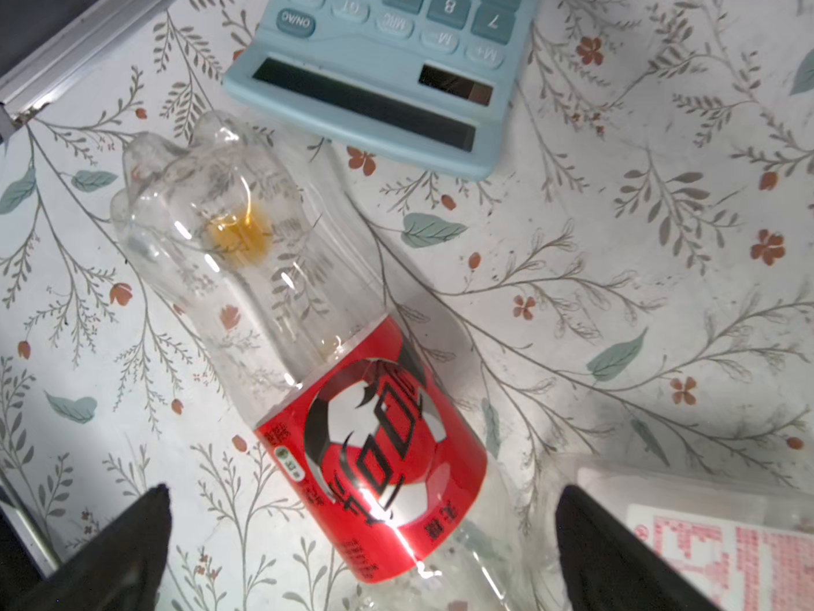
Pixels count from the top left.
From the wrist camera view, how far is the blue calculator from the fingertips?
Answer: 16.8 cm.
